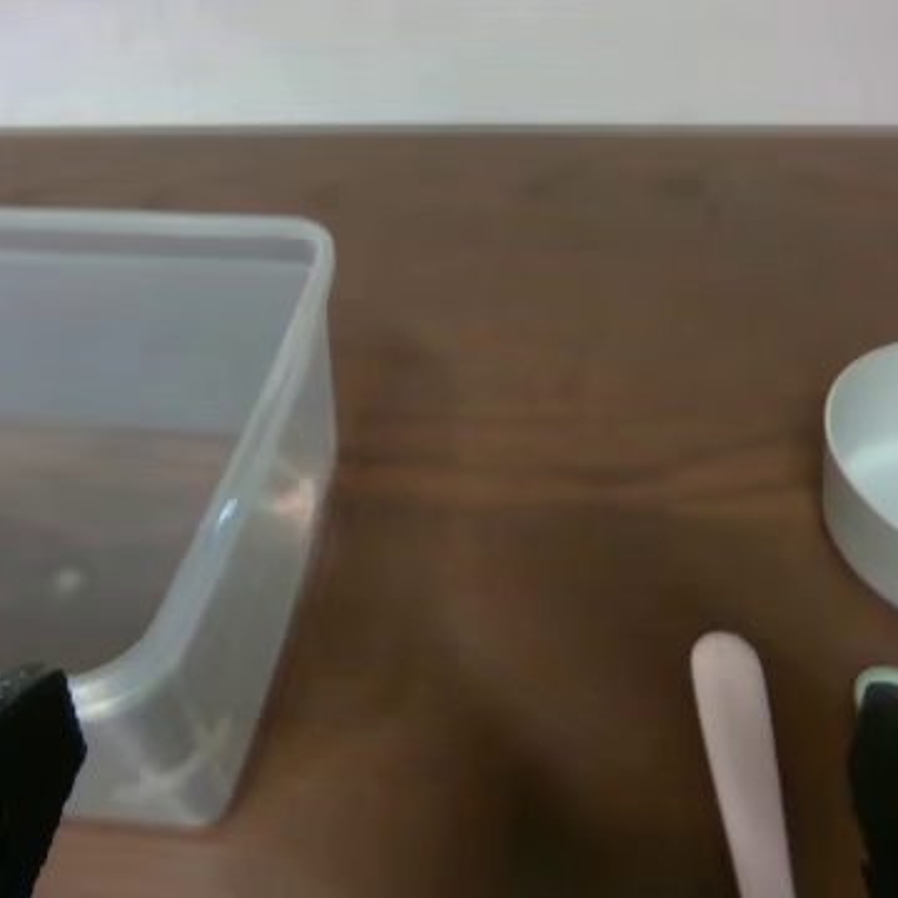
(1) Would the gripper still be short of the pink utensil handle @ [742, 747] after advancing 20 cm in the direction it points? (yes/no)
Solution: no
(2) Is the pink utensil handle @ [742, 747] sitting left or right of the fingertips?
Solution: right
